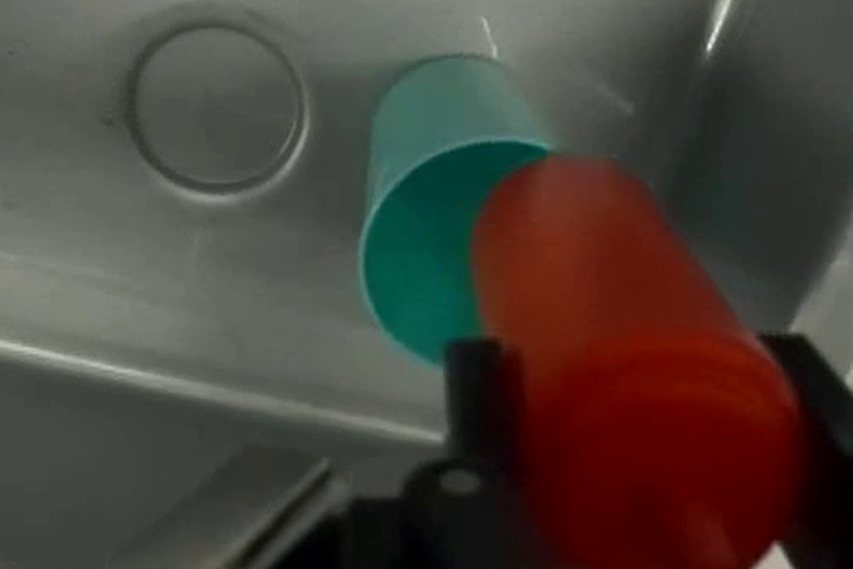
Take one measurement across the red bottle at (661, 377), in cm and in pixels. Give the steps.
Actual size ≈ 2.9 cm
Edges: (519, 413), (766, 352)
Size in pixels = sqrt((766 - 519)^2 + (413 - 352)^2) = 254 px
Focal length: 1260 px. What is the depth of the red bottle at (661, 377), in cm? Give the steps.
Distance from the camera = focal length * actual size / size in pixels = 1260 * 2.9 / 254 = 14.4 cm
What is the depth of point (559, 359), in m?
0.15
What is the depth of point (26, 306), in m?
0.29
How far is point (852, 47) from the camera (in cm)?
21.6
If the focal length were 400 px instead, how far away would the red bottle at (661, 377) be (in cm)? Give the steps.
Distance from the camera = focal length * actual size / size in pixels = 400 * 2.9 / 254 = 4.6 cm
